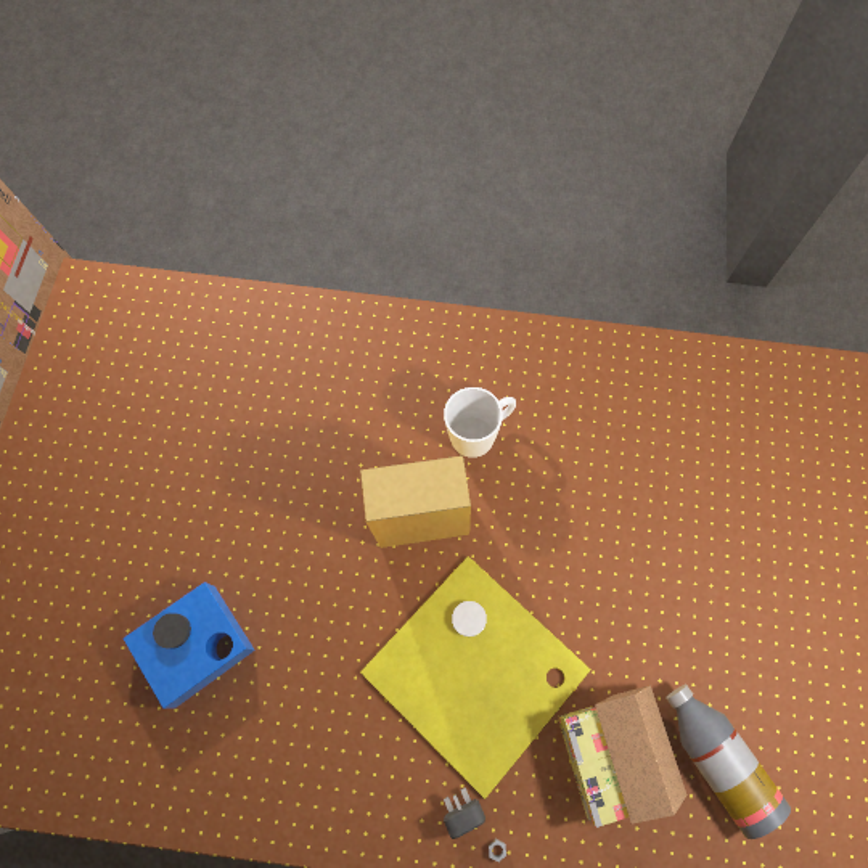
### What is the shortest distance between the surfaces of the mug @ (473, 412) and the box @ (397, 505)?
4.2 cm

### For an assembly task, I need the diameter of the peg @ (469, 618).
4.3 cm

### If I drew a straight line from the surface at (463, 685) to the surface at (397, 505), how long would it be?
25.5 cm

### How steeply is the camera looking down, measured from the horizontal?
70 degrees

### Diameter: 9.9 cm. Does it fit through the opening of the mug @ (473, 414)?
No

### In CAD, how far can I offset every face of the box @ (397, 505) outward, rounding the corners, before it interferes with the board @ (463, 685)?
2.9 cm

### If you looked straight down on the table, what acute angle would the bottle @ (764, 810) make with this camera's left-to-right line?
58 degrees

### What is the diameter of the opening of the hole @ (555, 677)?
2.3 cm

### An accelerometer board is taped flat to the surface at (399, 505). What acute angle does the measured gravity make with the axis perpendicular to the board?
0 degrees

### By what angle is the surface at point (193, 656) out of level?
0 degrees

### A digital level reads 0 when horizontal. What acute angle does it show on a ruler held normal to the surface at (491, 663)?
90 degrees

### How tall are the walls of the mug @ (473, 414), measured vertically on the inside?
8.6 cm

